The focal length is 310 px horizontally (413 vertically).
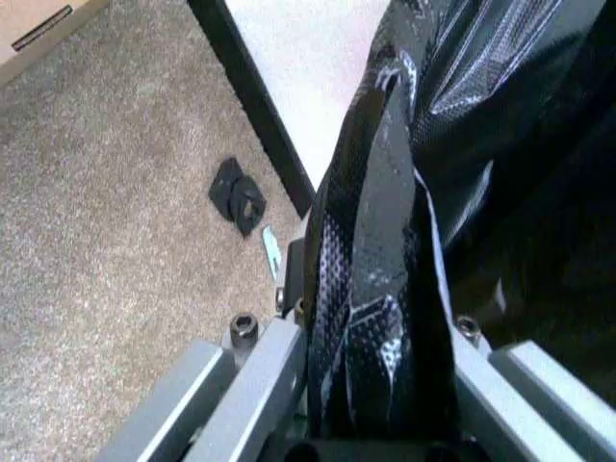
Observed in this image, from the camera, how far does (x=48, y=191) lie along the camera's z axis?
0.273 metres

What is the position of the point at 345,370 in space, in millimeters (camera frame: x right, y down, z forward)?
(10, 25, 75)

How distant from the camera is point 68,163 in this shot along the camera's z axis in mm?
285

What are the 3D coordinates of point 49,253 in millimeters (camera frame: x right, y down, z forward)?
(-225, 13, 274)

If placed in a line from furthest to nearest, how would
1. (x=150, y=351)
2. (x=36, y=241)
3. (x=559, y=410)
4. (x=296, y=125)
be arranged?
1. (x=296, y=125)
2. (x=150, y=351)
3. (x=36, y=241)
4. (x=559, y=410)

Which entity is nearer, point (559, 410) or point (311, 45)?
point (559, 410)

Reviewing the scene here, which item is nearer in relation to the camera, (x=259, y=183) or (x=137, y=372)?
(x=137, y=372)

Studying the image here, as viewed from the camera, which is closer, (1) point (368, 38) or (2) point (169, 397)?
(2) point (169, 397)

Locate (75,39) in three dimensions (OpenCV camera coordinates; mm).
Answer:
(-212, -135, 287)

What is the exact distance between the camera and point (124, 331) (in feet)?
1.051

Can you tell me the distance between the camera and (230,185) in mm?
420

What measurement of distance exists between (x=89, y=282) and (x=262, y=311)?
0.226 meters

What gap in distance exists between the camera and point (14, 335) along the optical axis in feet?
0.842

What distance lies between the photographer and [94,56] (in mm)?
299

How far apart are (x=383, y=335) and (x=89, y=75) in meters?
0.343

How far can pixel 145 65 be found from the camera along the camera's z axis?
336 millimetres

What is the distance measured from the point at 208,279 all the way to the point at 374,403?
0.351 m

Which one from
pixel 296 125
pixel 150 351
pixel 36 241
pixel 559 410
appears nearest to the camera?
pixel 559 410

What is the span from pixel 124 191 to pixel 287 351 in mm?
309

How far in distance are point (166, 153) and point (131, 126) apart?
42 mm

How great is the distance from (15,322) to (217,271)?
195 mm

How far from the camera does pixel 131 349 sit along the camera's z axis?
0.325 m

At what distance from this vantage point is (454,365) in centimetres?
7.3
